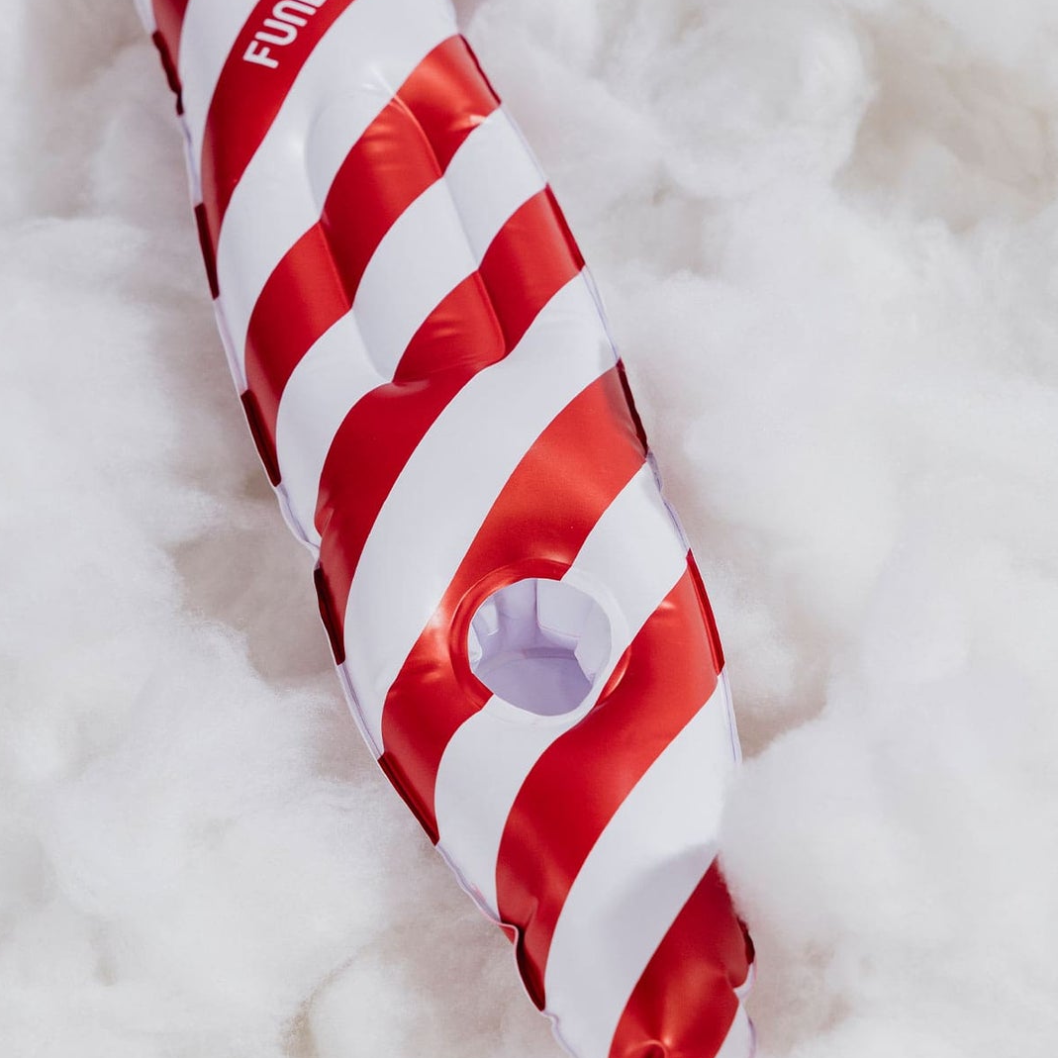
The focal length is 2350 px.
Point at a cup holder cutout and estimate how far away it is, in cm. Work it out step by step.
Pixel: (539, 644)
Opposite edges: (467, 636), (610, 652)
Span in pixels = sqrt((610 - 467)^2 + (652 - 636)^2) = 144 px
Physical span ≈ 9.0 cm
Distance from the camera = focal length * physical span / span in pixels = 2350 * 9.0 / 144 = 146.9 cm
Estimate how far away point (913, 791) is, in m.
1.392
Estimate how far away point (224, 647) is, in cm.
157.9
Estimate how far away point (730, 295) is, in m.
1.624
